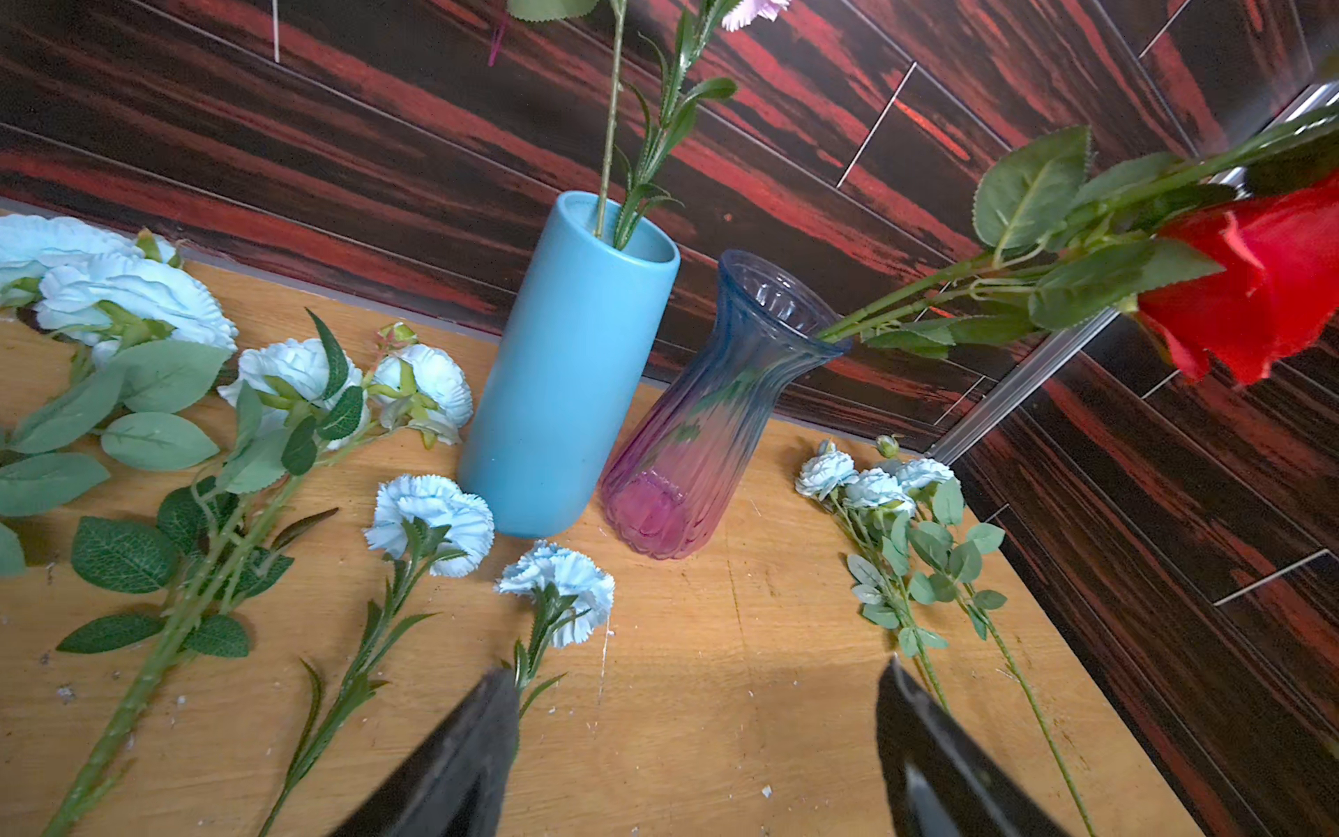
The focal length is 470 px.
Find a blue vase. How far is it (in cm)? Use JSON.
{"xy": [593, 298], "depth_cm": 24.1}
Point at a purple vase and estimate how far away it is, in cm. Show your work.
Location: (667, 483)
Opposite edges: (648, 554), (797, 280)
Size in the image = √((797 - 648)² + (554 - 280)²) = 312 px
Real size ≈ 22.7 cm
Distance from the camera = focal length · real size / size in the image = 470 · 22.7 / 312 = 34.2 cm
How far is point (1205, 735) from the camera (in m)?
0.538
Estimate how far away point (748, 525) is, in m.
0.469
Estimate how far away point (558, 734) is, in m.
0.269
